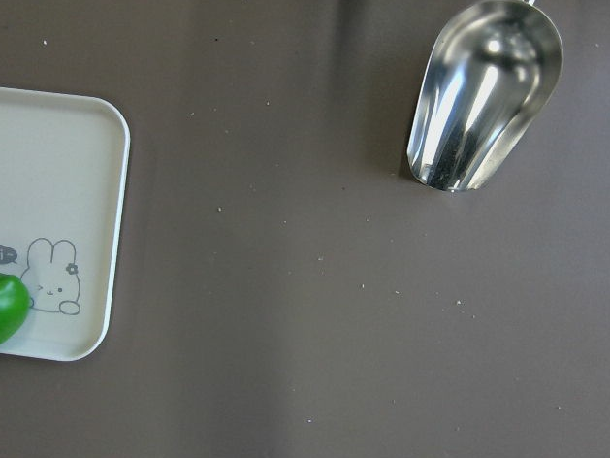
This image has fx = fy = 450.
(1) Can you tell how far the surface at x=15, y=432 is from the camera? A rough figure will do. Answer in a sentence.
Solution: The camera sees the surface at x=15, y=432 at a depth of 385 mm.
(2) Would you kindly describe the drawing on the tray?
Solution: It is a simple line drawing of a bunny with a small flower by its ear.
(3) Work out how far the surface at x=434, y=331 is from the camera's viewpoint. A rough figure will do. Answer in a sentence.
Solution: The range from the camera to the surface at x=434, y=331 is 377 mm.
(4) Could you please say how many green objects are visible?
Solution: One green object.
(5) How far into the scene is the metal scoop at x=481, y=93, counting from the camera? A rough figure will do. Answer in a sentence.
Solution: Judging by eye, the metal scoop at x=481, y=93 is 353 mm from the camera.
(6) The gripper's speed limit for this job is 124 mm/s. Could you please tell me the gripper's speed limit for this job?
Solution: The gripper's speed limit is 124 mm/s.
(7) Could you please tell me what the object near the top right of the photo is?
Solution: It is a shiny metal scoop.
